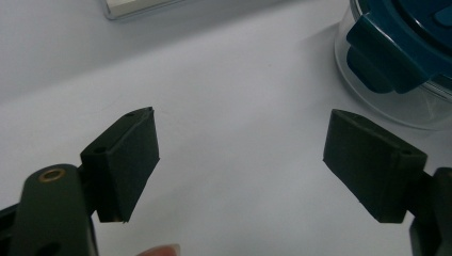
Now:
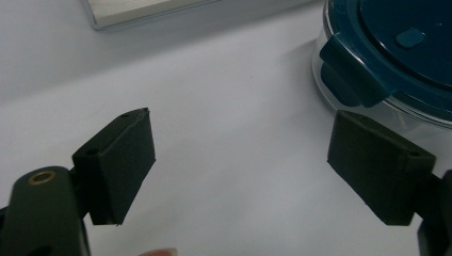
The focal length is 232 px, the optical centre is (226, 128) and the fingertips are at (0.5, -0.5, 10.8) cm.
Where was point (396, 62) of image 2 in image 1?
[435, 43]
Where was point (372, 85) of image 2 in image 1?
[408, 69]
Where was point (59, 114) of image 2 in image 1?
[76, 106]
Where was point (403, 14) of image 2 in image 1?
out of view
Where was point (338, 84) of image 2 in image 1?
[367, 69]
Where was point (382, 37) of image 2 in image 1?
[418, 16]
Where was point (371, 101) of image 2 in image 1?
[406, 87]
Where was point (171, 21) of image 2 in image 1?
[185, 9]
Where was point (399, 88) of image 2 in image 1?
[439, 70]
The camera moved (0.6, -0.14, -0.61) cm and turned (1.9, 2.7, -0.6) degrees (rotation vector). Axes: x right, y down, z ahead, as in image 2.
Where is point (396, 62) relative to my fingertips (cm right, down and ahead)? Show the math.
Match in image 1: (435, 43)
Lens distortion: small
Corrected for the turn = (435, 43) rotated by (-1.9, -2.7, 0.6) degrees = (415, 57)
Shift in x = 415 − 396 = 19 px
Pixels from centre = 415 − 226 = 189 px
Depth = (focal length × move right − pixels from centre × move ahead) ÷ shift = (232 × 0.6 − 189 × (-0.61)) ÷ 19 = (139.2 − (-115.29)) ÷ 19 = 254.49 ÷ 19 = 13.4 cm
Right of the camera ≈ 10.0 cm
Down from the camera ≈ -3.8 cm
Offset = (right, down, depth) − fingertips = (10.0, -3.8, 13.4) − (0.5, -0.5, 10.8) = (9.5, -3.3, 2.6) cm
Between the fingers? no
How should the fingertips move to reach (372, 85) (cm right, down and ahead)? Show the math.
Match in image 1: (408, 69)
Lens distortion: small
Corrected for the turn = (408, 69) rotated by (-1.9, -2.7, 0.6) degrees = (390, 81)
Shift in x = 390 − 372 = 18 px
Pixels from centre = 390 − 226 = 164 px
Depth = (focal length × move right − pixels from centre × move ahead) ÷ shift = (232 × 0.6 − 164 × (-0.61)) ÷ 18 = (139.2 − (-100.04)) ÷ 18 = 239.24 ÷ 18 = 13.3 cm
Right of the camera = (x − centre x) × depth ÷ focal length = (372 − 226) × 13.3 ÷ 232 = 8.4 cm
Down from the camera = (y − centre y) × depth ÷ focal length = (85 − 128) × 13.3 ÷ 232 = -2.5 cm
Offset = (right, down, depth) − fingertips = (8.4, -2.5, 13.3) − (0.5, -0.5, 10.8) = (7.9, -2.0, 2.5) cm
Between the fingers? no
